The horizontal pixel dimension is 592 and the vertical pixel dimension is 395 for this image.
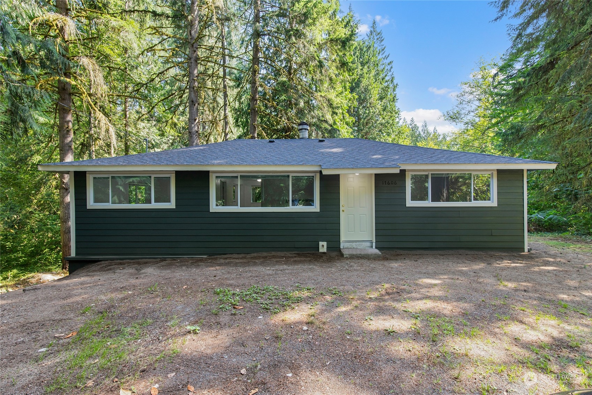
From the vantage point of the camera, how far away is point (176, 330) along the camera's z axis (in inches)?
110

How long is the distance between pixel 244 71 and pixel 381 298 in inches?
437

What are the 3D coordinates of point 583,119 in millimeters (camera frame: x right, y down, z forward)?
(7294, -1963, 6570)

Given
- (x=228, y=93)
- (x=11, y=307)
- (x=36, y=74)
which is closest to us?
(x=11, y=307)

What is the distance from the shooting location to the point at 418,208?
6570 millimetres

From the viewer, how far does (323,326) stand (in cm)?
284

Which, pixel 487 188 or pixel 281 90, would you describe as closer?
pixel 487 188

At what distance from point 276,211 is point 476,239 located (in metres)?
5.10

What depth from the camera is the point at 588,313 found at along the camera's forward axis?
318 centimetres

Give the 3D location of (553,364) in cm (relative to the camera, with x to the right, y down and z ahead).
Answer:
(215, 140, 217)

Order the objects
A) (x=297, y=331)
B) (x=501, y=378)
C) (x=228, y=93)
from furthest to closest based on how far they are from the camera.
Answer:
(x=228, y=93) → (x=297, y=331) → (x=501, y=378)

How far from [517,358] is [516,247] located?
18.5 feet

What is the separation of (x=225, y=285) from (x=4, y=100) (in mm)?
7008

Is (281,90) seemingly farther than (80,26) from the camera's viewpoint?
Yes

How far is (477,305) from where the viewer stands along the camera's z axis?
337 cm

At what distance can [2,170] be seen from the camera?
951cm

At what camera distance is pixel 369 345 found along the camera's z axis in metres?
2.45

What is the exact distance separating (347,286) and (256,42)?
37.0 feet

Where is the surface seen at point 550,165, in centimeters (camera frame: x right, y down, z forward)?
(586, -73, 596)

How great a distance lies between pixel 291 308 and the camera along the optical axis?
331cm

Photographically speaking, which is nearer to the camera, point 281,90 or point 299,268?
point 299,268

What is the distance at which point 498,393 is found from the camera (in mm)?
1849

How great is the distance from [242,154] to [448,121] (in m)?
20.8
